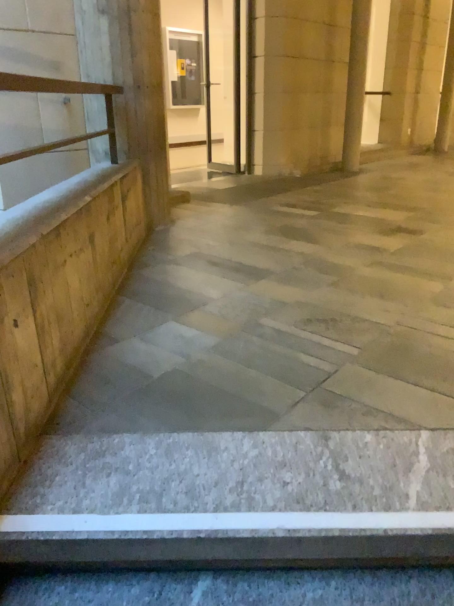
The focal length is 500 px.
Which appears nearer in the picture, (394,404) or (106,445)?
(106,445)

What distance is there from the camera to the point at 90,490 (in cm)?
122

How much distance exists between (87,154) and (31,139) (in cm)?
43

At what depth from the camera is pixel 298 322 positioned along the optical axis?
2102 millimetres

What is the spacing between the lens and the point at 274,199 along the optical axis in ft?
15.5

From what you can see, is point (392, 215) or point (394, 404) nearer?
point (394, 404)

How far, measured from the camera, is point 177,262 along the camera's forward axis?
2836 mm

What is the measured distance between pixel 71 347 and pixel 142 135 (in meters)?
2.01

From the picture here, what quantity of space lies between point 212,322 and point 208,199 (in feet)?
8.74

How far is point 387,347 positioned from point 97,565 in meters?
1.24

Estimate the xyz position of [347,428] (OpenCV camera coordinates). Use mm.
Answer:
(347, 376, 1431)

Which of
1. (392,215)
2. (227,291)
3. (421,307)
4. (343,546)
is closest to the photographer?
(343,546)

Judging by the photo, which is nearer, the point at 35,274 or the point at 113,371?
the point at 35,274

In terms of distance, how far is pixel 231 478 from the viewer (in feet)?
4.07

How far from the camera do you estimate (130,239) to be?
112 inches

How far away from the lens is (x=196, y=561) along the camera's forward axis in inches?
46.1

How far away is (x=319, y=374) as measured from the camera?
1718mm

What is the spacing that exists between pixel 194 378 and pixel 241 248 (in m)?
1.54

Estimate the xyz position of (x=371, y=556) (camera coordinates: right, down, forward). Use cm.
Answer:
(33, 59, 115)

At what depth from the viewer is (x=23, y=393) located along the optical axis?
4.33 feet

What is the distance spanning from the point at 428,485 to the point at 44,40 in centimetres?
377

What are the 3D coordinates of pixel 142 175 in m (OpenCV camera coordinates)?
(-0.55, -0.78, 3.25)

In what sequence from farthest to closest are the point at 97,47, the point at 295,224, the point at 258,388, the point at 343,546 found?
the point at 295,224 > the point at 97,47 > the point at 258,388 > the point at 343,546
